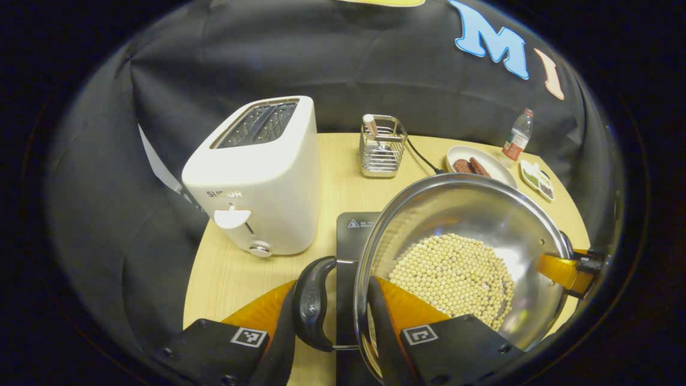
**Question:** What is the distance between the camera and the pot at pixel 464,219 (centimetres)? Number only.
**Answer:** 22.0

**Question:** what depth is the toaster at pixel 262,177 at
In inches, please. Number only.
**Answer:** 5.5

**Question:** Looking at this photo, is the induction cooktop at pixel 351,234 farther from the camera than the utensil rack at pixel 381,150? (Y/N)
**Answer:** N

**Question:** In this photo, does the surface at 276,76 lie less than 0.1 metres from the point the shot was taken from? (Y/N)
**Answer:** N

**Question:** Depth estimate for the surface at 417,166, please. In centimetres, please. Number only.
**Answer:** 42.6

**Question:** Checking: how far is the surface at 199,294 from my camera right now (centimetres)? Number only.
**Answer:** 18.1

